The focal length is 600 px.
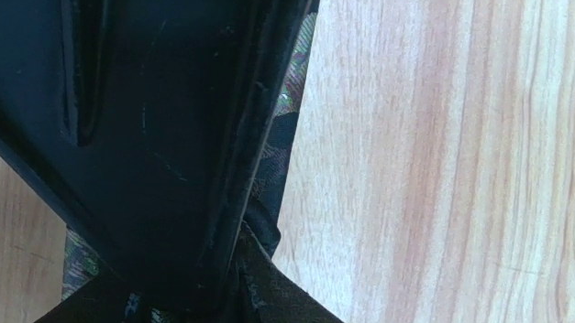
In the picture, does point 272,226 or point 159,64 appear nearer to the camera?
point 159,64

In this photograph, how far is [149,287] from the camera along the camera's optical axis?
0.299ft

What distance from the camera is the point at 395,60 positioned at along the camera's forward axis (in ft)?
0.533

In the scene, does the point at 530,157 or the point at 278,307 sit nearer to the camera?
the point at 278,307

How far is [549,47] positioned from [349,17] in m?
0.056

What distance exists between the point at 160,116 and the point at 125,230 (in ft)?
0.065

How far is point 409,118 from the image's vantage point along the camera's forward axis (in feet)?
0.541

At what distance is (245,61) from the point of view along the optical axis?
7.2 centimetres

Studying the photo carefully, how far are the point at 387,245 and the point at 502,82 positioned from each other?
54 millimetres

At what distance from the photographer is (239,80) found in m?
0.074

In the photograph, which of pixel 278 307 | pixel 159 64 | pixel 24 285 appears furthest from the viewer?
pixel 24 285

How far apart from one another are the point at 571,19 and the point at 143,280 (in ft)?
0.458

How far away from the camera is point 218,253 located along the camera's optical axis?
3.49 inches

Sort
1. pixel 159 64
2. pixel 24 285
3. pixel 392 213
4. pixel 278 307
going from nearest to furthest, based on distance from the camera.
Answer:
pixel 159 64 < pixel 278 307 < pixel 24 285 < pixel 392 213

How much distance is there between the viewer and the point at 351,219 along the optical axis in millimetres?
164

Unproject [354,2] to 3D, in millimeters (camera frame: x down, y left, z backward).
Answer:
(-41, -17, -159)

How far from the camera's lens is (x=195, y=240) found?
3.42 inches

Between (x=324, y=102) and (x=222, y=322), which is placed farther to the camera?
(x=324, y=102)

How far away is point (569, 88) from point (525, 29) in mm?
21

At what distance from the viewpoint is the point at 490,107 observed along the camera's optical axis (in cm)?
17.0

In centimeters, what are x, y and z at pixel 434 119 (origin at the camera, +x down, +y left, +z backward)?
(-1.1, -3.8, -16.7)

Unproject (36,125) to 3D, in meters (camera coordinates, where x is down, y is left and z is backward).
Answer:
(-0.005, 0.035, -0.078)

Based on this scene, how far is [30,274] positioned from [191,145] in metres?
0.091
